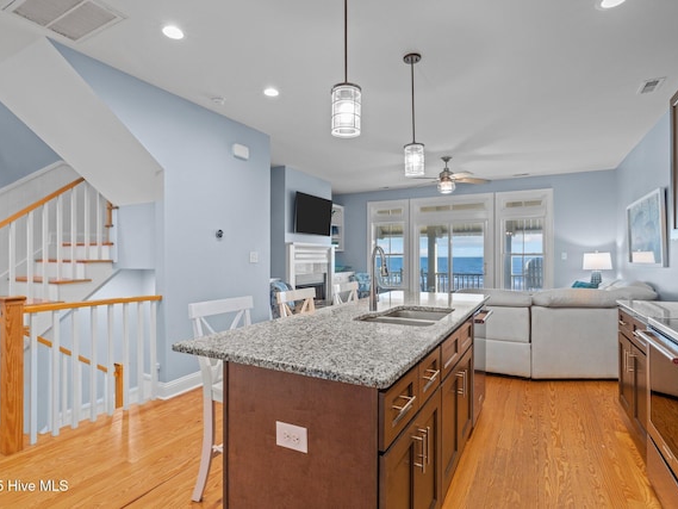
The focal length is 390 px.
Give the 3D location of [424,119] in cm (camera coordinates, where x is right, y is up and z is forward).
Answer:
(90, 141, 403)

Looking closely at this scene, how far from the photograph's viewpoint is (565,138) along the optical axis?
15.5 feet

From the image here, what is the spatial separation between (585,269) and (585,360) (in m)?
3.26

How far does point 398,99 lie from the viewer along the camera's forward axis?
11.6ft

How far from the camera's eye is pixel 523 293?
3.73 metres

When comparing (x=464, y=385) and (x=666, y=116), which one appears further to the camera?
(x=666, y=116)

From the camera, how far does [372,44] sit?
102 inches

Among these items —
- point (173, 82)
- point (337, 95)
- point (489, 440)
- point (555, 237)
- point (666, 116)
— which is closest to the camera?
point (337, 95)

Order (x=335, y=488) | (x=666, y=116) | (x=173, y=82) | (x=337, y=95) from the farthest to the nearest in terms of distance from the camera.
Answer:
(x=666, y=116)
(x=173, y=82)
(x=337, y=95)
(x=335, y=488)

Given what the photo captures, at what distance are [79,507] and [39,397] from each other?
2690 mm

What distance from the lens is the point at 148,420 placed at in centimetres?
283

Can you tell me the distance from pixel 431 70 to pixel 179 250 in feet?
8.37

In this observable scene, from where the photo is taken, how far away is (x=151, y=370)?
3.18 meters

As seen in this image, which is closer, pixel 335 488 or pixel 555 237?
pixel 335 488

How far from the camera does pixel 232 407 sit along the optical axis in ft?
4.43

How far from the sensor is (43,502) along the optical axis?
6.13 ft

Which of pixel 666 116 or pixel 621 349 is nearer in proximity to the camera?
pixel 621 349

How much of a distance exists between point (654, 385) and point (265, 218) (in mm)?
3586

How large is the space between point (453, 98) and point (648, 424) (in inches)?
110

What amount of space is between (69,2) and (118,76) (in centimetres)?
77

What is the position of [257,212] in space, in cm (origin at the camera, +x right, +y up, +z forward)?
(-89, 46, 426)

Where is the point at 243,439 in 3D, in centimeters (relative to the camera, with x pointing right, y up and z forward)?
(-33, -63, 133)

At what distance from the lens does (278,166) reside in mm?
6192
